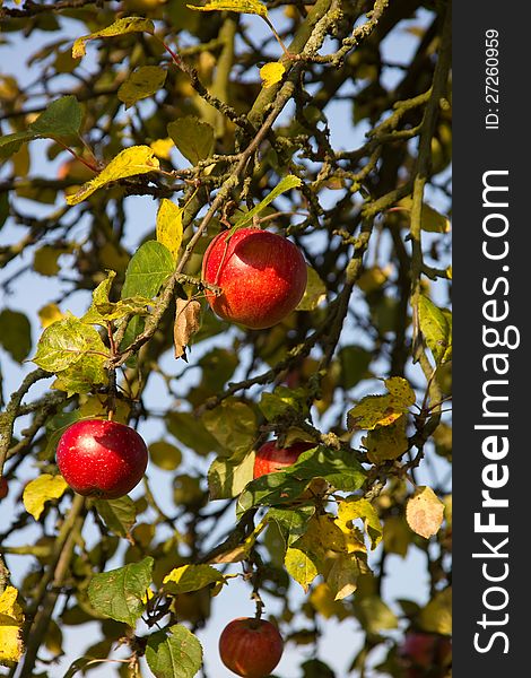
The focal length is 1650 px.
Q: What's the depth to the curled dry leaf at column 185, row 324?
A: 108.7 cm
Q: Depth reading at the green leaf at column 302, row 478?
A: 116.7 cm
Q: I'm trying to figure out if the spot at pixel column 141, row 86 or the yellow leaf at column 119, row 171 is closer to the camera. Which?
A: The yellow leaf at column 119, row 171
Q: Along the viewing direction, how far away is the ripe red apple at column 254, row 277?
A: 118.3 cm
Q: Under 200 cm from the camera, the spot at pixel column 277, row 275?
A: Yes
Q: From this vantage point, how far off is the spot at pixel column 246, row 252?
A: 118.8 cm
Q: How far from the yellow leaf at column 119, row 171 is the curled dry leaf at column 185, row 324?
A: 11.7 cm
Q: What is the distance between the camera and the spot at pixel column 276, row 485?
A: 117.3 cm
